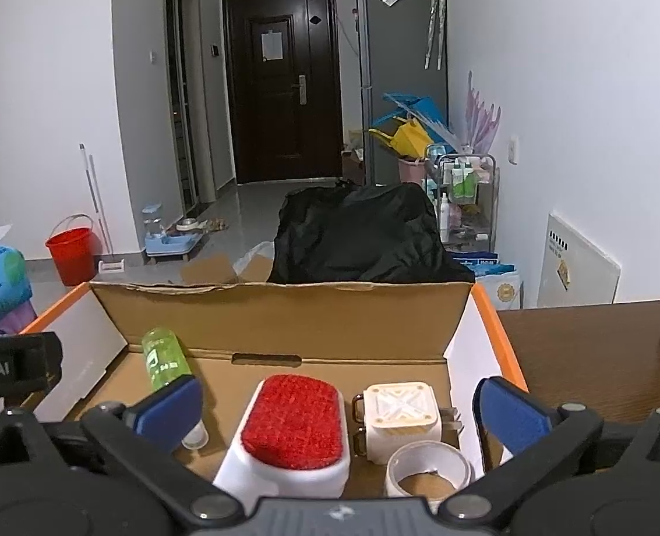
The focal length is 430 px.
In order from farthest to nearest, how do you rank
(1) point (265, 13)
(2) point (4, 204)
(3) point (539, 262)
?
(1) point (265, 13) → (2) point (4, 204) → (3) point (539, 262)

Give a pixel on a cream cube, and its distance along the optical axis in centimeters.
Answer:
(399, 416), 22.7 centimeters

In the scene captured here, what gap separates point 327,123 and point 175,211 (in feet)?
6.268

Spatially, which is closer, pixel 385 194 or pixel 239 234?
pixel 385 194

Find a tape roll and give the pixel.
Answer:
(426, 465)

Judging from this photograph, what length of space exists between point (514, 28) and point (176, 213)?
2612mm

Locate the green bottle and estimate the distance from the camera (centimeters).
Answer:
[163,357], 29.3 centimeters

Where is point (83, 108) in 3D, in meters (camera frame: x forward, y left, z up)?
(2.163, 1.474, 0.956)

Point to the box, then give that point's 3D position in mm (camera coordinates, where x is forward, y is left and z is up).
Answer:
[489,316], at (250, -96, -29)

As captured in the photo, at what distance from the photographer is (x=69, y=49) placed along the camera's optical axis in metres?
2.011

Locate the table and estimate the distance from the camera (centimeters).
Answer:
(604, 381), 27.6 centimeters

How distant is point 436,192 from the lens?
5.813 feet

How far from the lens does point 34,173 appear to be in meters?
2.300

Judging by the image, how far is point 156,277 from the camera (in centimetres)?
235.4

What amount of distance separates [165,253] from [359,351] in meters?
2.442

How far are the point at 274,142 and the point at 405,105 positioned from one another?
2.339 meters

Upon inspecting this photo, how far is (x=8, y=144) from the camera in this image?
2.213m

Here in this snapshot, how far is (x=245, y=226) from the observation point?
123.65 inches

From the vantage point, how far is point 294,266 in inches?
48.92

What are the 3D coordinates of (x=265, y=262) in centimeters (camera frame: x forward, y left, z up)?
(182.8, 27.1, 2.5)

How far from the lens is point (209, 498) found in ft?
0.189

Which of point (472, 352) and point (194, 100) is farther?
point (194, 100)
